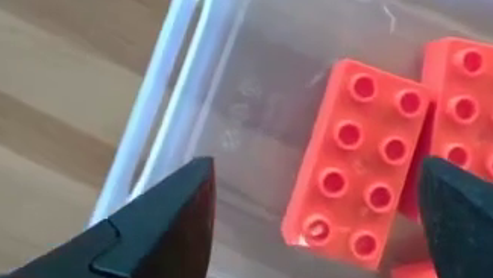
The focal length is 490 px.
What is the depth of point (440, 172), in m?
0.095
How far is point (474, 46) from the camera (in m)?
0.170
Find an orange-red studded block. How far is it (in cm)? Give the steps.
Position in the image: (354, 167)
Opposite edges: (326, 255), (386, 73)
Span in pixels = sqrt((386 - 326)**2 + (255 - 73)**2) = 192 px
Physical span ~ 6.3 cm
Distance = focal length * physical span / span in pixels = 490 * 6.3 / 192 = 16.1 cm
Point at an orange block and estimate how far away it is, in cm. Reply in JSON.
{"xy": [475, 75], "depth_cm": 16.6}
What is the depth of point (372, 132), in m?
0.164
